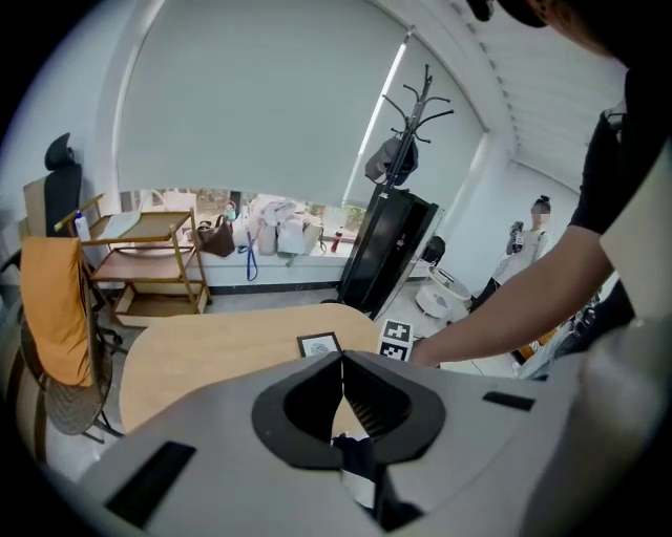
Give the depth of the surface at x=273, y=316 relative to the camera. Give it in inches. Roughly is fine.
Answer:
~23 inches.
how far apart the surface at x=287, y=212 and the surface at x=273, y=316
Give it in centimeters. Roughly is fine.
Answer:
~73 centimeters.
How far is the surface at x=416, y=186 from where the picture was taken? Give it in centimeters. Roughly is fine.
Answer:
~144 centimeters.
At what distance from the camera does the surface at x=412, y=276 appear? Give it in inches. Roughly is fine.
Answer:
~84 inches.
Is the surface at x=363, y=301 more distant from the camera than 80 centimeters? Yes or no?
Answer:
Yes.
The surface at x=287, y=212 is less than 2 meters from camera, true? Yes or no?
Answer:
Yes.
